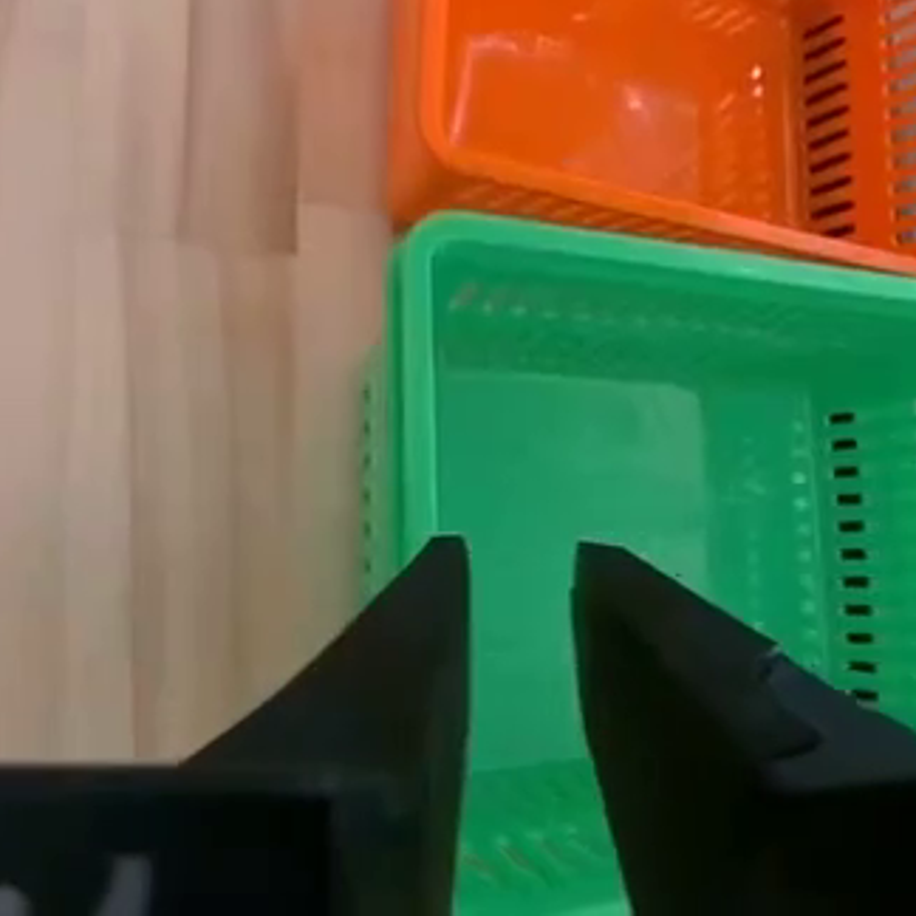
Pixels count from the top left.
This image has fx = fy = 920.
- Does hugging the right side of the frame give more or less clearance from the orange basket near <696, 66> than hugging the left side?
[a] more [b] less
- [b] less
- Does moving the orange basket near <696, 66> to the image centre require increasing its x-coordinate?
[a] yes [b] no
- [b] no
